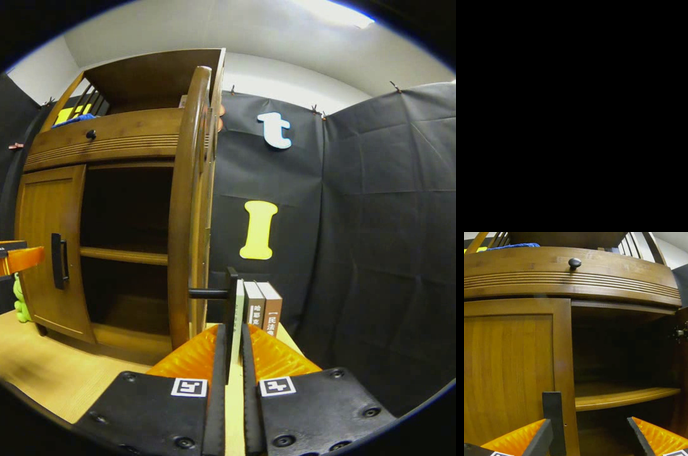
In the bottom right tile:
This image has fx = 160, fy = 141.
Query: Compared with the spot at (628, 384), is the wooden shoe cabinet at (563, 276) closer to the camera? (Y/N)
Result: Y
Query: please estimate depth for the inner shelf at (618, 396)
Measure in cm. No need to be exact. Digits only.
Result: 34
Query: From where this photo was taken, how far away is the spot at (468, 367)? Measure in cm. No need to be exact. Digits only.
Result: 25
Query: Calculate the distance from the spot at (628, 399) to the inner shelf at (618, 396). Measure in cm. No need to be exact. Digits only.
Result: 4
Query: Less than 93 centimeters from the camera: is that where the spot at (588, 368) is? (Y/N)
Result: Y
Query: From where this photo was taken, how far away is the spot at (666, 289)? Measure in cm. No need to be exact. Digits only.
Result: 34
